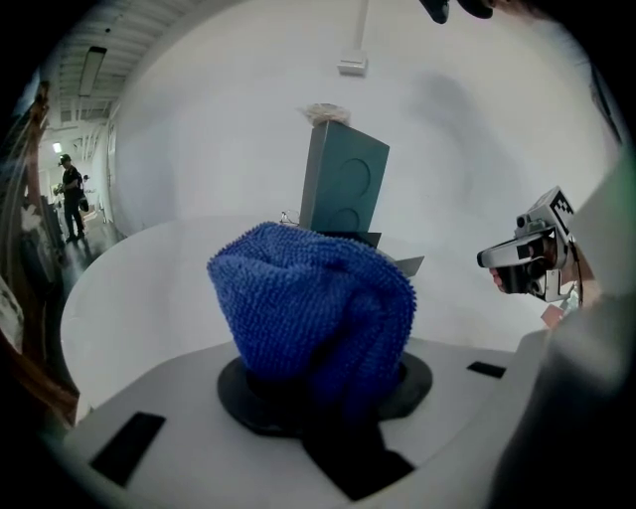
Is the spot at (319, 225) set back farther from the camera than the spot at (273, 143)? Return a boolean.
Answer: False
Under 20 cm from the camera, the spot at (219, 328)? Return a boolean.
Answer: True
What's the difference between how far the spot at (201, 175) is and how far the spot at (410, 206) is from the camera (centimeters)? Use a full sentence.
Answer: Seen from the camera, the spot at (201, 175) lies further off than the spot at (410, 206) by about 12.4 cm.
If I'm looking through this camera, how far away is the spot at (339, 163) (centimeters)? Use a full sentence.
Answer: From the viewpoint of this photo, the spot at (339, 163) is 23.4 cm away.
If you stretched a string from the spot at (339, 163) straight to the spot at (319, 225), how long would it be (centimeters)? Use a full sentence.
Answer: The estimated distance from the spot at (319, 225) to the spot at (339, 163) is 11.5 cm.
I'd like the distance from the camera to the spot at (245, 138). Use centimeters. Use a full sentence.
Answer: Relative to the camera, the spot at (245, 138) sits at a depth of 46.7 cm.
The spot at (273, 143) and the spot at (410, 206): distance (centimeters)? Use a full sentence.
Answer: As the crow flies, the spot at (273, 143) to the spot at (410, 206) is 52.3 cm.
